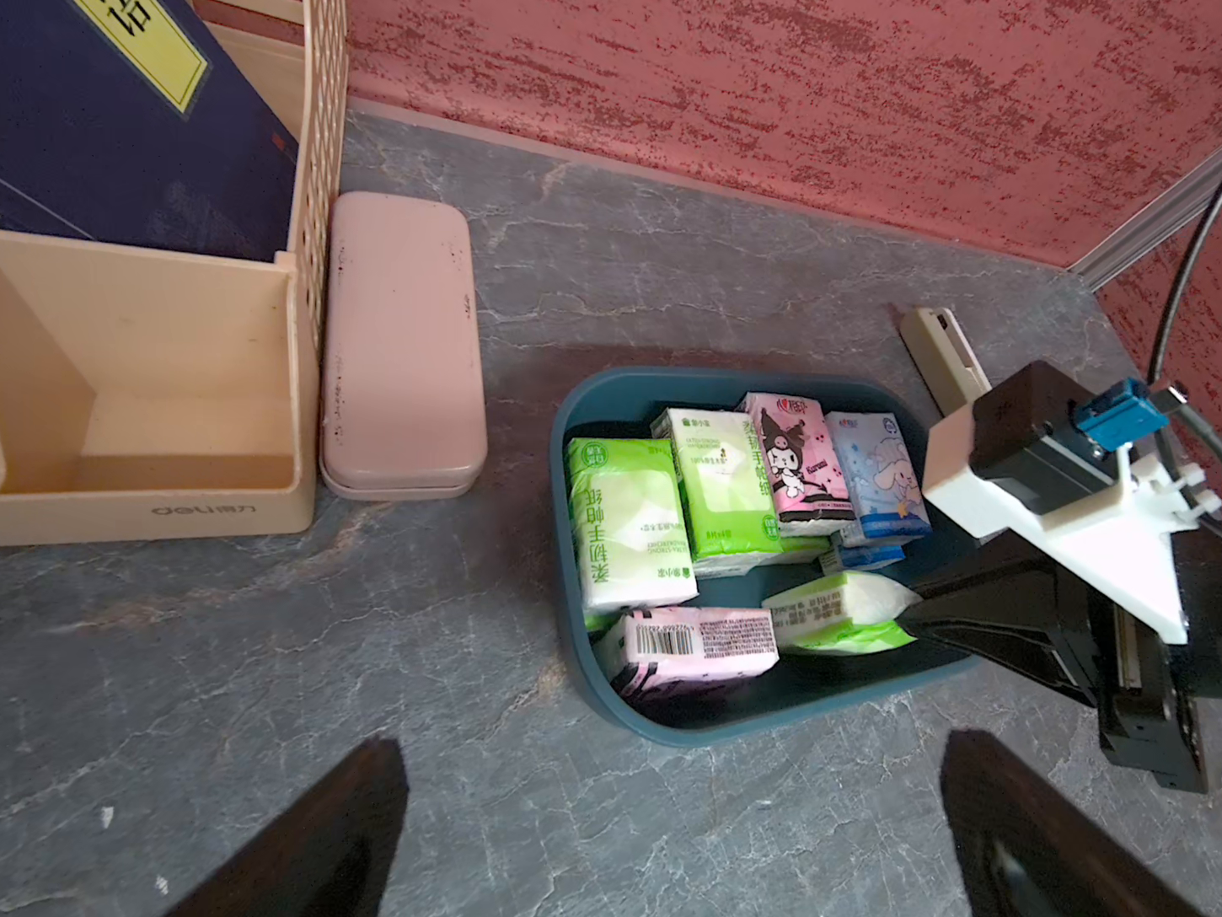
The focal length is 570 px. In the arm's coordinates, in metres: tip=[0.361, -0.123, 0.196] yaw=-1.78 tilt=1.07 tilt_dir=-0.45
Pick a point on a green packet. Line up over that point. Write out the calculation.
Green packet: pixel (835, 611)
Going straight down, the gripper lands at: (503, 797)
Error right in the image ~ 0.127 m
Error up in the image ~ 0.067 m
Image right, in the arm's axes = (cos(yaw), sin(yaw)) = (cos(-1.78), sin(-1.78)) = (-0.208, -0.978)
Image up, in the arm's axes = (-sin(yaw), cos(yaw)) = (0.978, -0.208)
Move = error right * image right + error up * image up = 0.127 * (-0.208, -0.978) + 0.067 * (0.978, -0.208) = (0.039, -0.138) m
New position = tip + move = (0.361, -0.123) + (0.039, -0.138) = (0.400, -0.261) m
Length of the move = sqrt(0.039**2 + (-0.138)**2) = 0.143 m
Already lined up (within 0.02 m)? 0.143 >= 0.02, so no
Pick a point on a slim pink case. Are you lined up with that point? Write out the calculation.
Slim pink case: pixel (397, 341)
Going straight down, the gripper lands at: (503, 797)
Error right in the image ~ -0.083 m
Error up in the image ~ 0.180 m
Image right, in the arm's axes = (cos(yaw), sin(yaw)) = (cos(-1.78), sin(-1.78)) = (-0.208, -0.978)
Image up, in the arm's axes = (-sin(yaw), cos(yaw)) = (0.978, -0.208)
Move = error right * image right + error up * image up = -0.083 * (-0.208, -0.978) + 0.180 * (0.978, -0.208) = (0.193, 0.044) m
New position = tip + move = (0.361, -0.123) + (0.193, 0.044) = (0.554, -0.079) m
Length of the move = sqrt(0.193**2 + 0.044**2) = 0.198 m
Lined up (within 0.02 m)? 0.198 >= 0.02, so no
